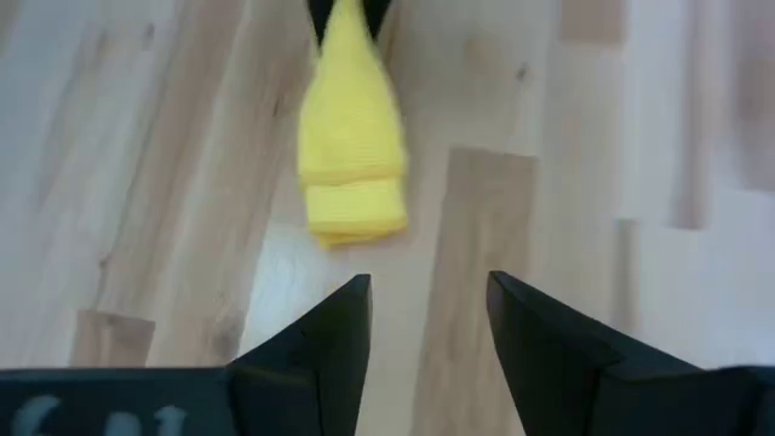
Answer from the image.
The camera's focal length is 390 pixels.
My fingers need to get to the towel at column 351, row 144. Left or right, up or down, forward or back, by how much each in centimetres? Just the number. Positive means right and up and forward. (-2.7, 2.9, 7.5)
